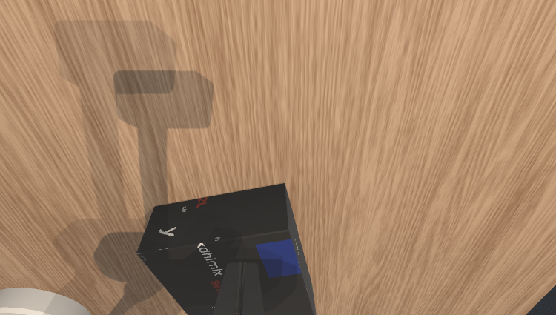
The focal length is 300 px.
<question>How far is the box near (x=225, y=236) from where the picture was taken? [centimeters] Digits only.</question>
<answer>16.4</answer>
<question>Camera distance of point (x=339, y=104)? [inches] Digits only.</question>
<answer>6.2</answer>
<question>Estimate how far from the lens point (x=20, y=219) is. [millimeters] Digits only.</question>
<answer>202</answer>
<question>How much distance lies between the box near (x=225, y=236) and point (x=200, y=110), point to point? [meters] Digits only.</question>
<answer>0.069</answer>
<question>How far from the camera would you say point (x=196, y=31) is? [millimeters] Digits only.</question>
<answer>134</answer>
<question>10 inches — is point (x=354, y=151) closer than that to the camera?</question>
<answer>Yep.</answer>
